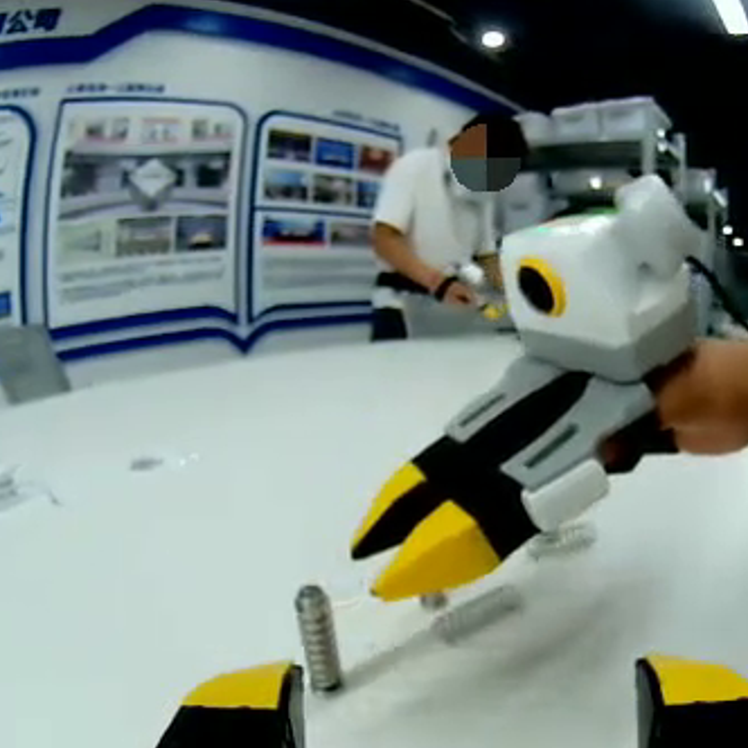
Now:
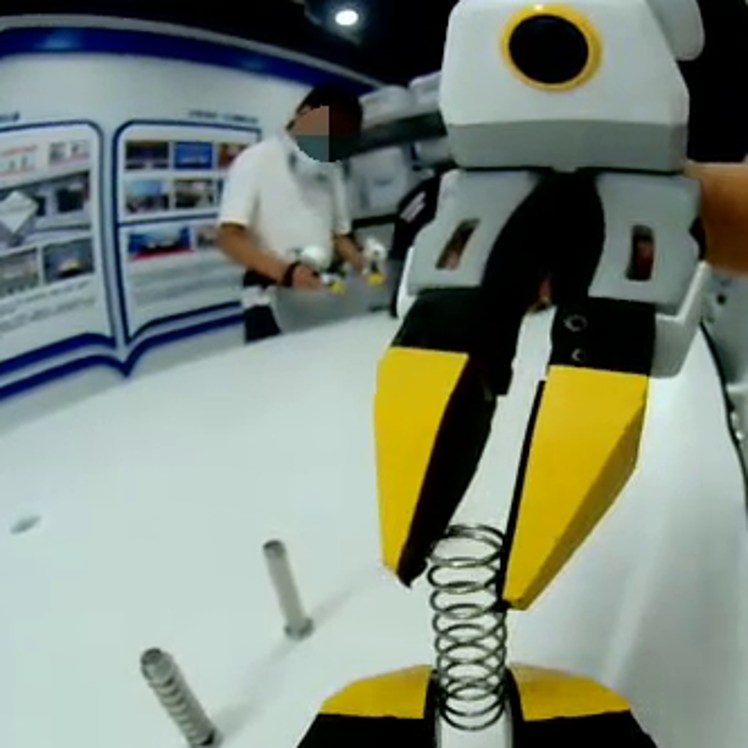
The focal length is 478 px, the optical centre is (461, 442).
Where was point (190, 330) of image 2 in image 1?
[316, 320]
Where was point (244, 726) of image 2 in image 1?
[366, 681]
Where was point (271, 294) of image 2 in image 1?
[404, 299]
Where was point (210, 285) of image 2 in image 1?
[341, 280]
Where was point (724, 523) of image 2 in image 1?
out of view
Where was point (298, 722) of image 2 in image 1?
[425, 682]
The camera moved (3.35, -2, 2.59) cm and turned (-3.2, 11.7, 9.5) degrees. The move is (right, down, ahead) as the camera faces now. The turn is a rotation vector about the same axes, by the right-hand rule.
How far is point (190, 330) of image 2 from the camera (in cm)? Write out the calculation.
In image 1: (316, 320)
Lens distortion: too large to triangulate
Depth ≈ 212.0 cm
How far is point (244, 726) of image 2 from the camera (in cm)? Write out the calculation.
In image 1: (366, 681)
Lens distortion: too large to triangulate
Depth ≈ 17.8 cm
